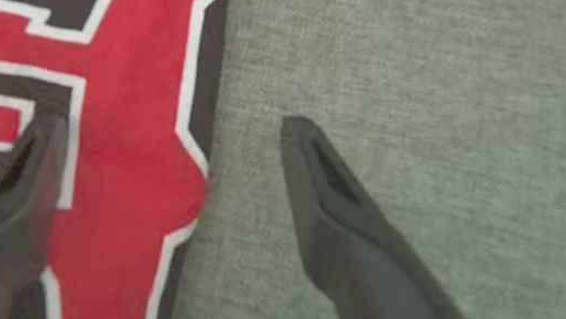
range to the spot at x=464, y=34 (millimetres) = 128
depth of the spot at x=0, y=191 (millimetres) = 79
measured depth of the spot at x=393, y=111 (millimetres) = 123
the spot at x=555, y=265 distance from viewpoint (millimetres) = 122
the spot at x=348, y=19 distance to camera (millimetres) = 125
the spot at x=540, y=103 distance to camera (millimetres) = 127
depth of the spot at x=528, y=288 (millimetres) = 121
measured distance the spot at x=464, y=34 to the spot at x=348, y=19 (millimetres) = 25
